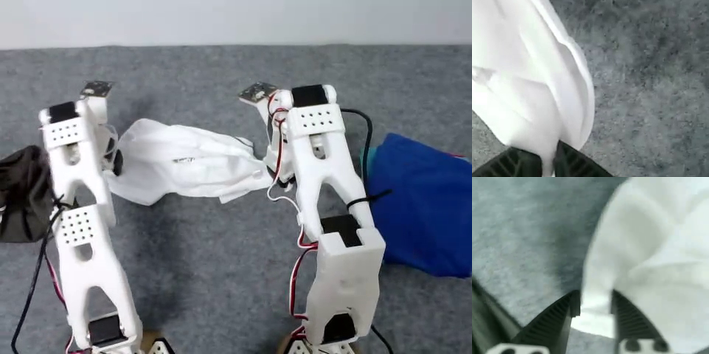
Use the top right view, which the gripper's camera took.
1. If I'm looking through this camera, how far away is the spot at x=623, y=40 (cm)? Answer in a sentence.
Looking through the camera, the spot at x=623, y=40 is about 17.6 cm away.
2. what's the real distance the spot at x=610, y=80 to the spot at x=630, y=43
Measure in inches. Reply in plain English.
Straight-line distance, the spot at x=610, y=80 to the spot at x=630, y=43: 0.9 in.
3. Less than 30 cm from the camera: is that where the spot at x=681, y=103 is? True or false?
true
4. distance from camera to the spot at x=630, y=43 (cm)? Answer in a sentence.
Measured from the camera, the spot at x=630, y=43 is 17.7 cm away.
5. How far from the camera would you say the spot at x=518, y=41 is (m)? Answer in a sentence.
Looking through the camera, the spot at x=518, y=41 is about 0.130 m away.
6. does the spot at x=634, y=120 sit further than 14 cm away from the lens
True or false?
true
